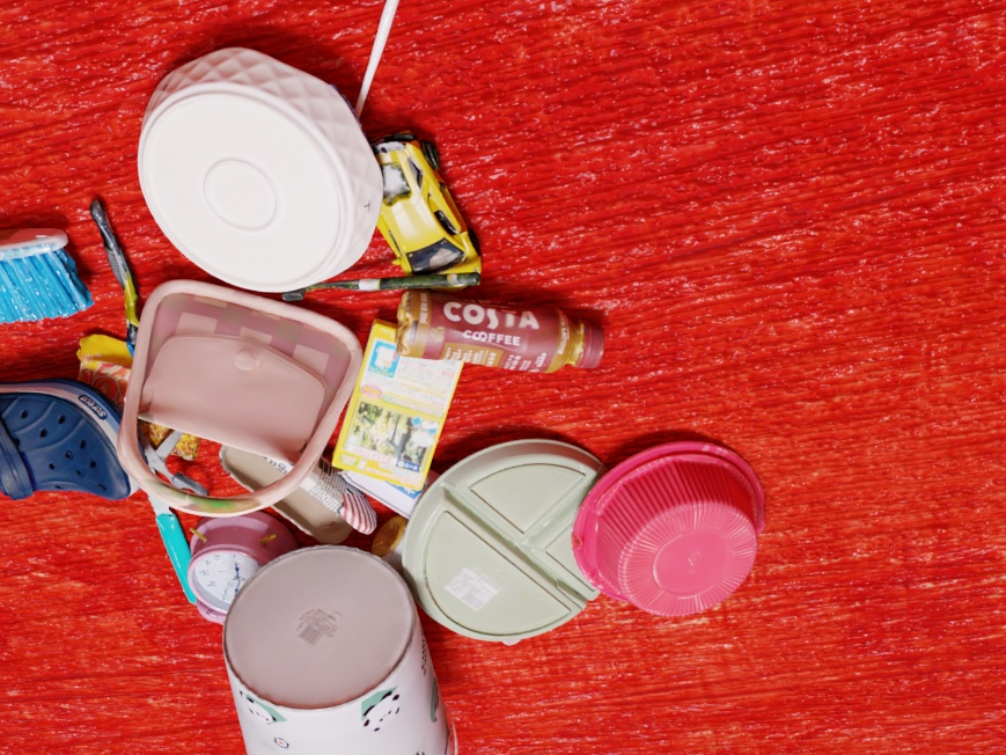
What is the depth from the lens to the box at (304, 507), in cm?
102.4
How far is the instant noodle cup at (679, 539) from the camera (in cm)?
100.3
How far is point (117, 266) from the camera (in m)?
0.925
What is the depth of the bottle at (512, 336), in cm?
90.7
